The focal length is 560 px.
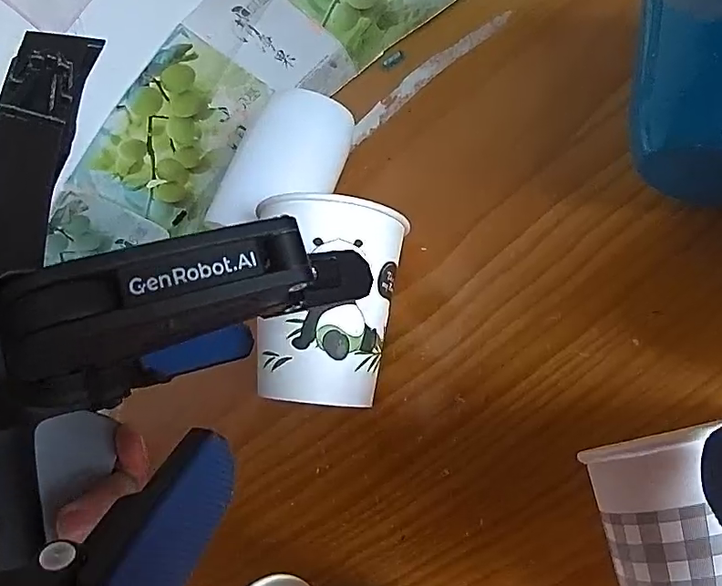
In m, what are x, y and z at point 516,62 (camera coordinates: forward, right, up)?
(0.268, 0.078, 0.121)

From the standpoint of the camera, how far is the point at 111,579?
0.071 m

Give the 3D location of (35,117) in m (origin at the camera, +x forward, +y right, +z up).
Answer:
(0.138, -0.097, 0.048)

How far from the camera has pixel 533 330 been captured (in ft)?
0.712

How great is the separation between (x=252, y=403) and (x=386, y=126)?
177 millimetres

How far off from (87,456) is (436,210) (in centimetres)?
19.3

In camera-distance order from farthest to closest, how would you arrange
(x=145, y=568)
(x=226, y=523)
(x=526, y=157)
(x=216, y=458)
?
1. (x=226, y=523)
2. (x=526, y=157)
3. (x=216, y=458)
4. (x=145, y=568)

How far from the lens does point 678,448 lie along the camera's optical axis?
0.107m

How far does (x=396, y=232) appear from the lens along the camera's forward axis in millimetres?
242

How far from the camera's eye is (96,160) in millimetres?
386

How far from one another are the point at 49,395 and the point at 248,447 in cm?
20.2

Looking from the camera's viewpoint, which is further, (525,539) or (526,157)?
(526,157)

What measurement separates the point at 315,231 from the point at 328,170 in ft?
0.279

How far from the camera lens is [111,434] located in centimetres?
15.3

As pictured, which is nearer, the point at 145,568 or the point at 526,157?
the point at 145,568

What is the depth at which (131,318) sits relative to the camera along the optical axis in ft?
0.409

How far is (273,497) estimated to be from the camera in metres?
0.285

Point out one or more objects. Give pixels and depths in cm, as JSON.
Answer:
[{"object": "checked cup", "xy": [690, 573], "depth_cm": 10.2}]
